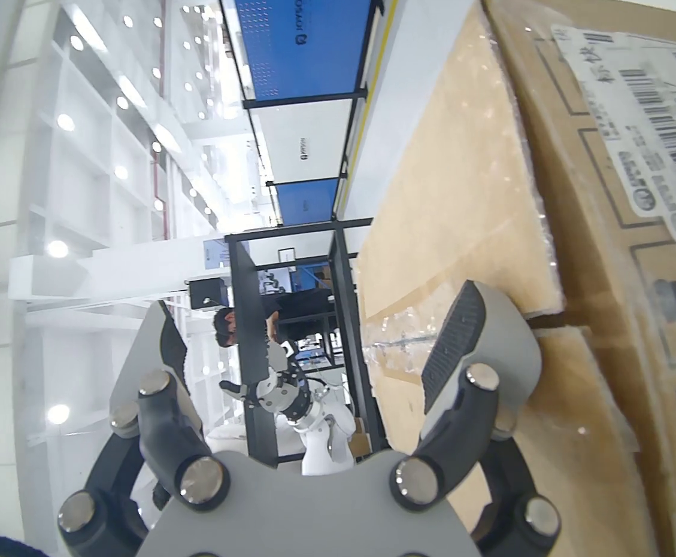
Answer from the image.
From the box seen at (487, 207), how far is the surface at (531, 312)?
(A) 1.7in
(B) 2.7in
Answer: (A)
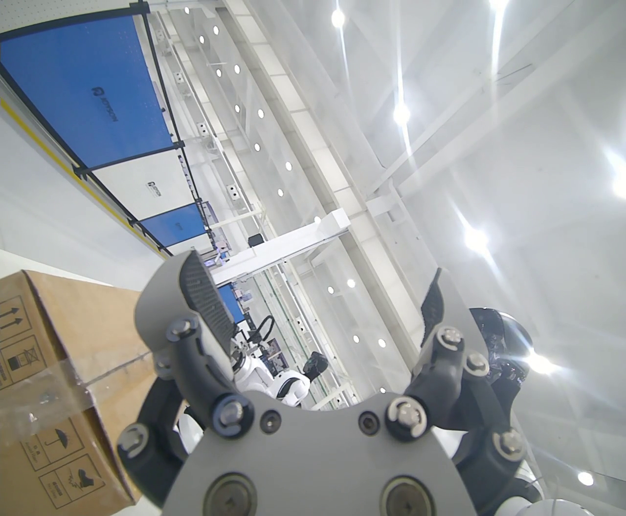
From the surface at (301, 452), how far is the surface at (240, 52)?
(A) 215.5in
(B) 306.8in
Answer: (B)
